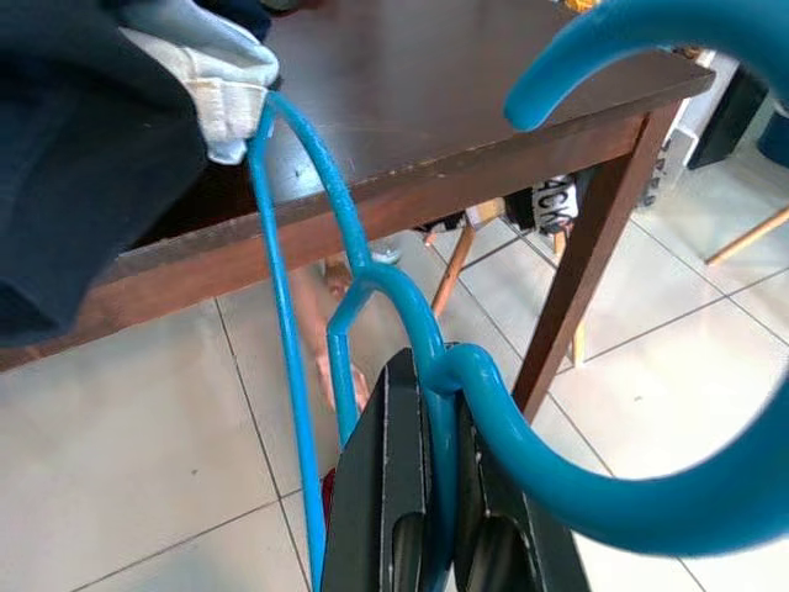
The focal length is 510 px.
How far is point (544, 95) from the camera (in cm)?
8.9
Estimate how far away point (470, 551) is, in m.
0.067
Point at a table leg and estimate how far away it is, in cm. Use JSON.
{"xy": [620, 179], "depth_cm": 52.0}
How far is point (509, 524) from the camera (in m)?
0.064
